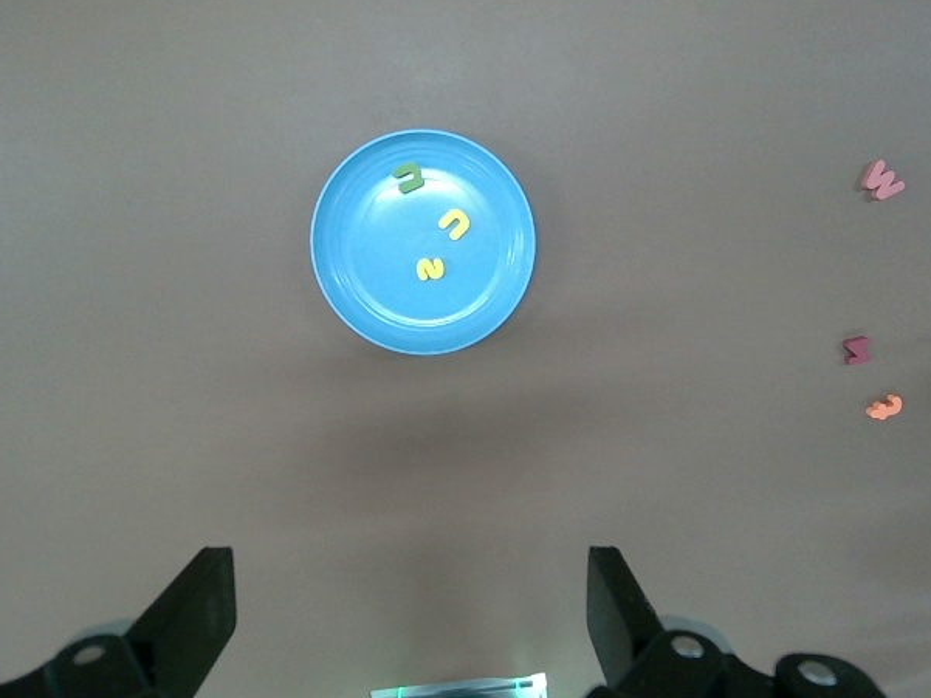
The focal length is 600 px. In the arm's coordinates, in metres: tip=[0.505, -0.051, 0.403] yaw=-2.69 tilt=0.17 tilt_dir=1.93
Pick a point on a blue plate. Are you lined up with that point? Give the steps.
Blue plate: pixel (423, 232)
Going straight down, the gripper lands at: (445, 292)
Error right in the image ≈ -0.018 m
Error up in the image ≈ 0.054 m
Image right, in the arm's axes = (cos(yaw), sin(yaw)) = (cos(-2.69), sin(-2.69)) = (-0.900, -0.436)
Image up, in the arm's axes = (-sin(yaw), cos(yaw)) = (0.436, -0.900)
Move = error right × image right + error up × image up = -0.018 × (-0.900, -0.436) + 0.054 × (0.436, -0.900) = (0.040, -0.041) m
New position = tip + move = (0.505, -0.051) + (0.040, -0.041) = (0.545, -0.092) m
Distance to move = √(0.040² + (-0.041)²) = 0.057 m
Lined up (within 0.02 m)? 0.057 ≥ 0.02, so no
